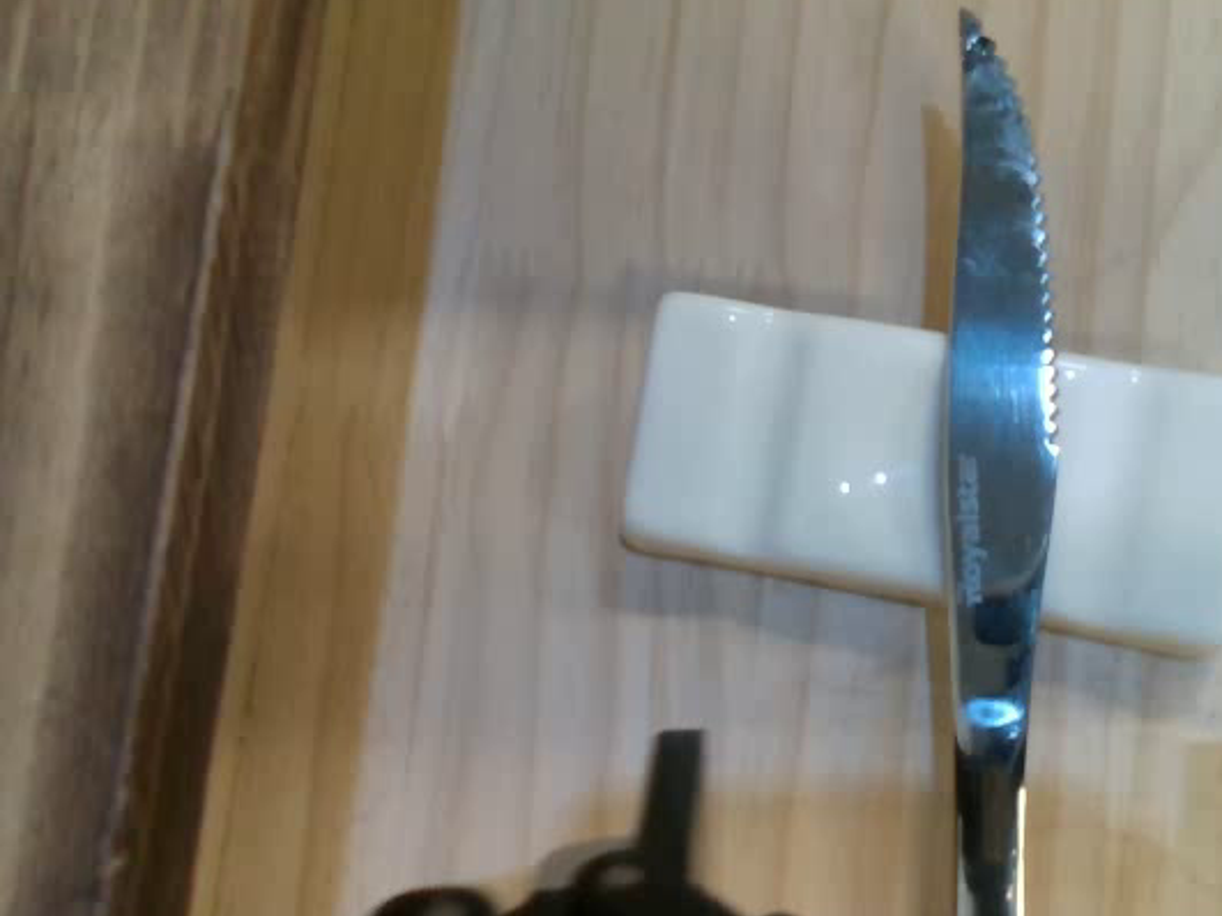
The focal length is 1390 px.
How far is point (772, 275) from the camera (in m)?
0.261
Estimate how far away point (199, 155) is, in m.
0.160
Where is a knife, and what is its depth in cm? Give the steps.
Position in the image: (995, 440)
Edge pixels: (948, 502), (1052, 504)
Size in pixels = √((1052 − 948)² + (504 − 502)²) = 104 px
True size ≈ 1.7 cm
Distance from the camera = focal length × true size ÷ size in pixels = 1390 × 1.7 ÷ 104 = 22.7 cm
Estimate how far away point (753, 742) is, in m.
0.250
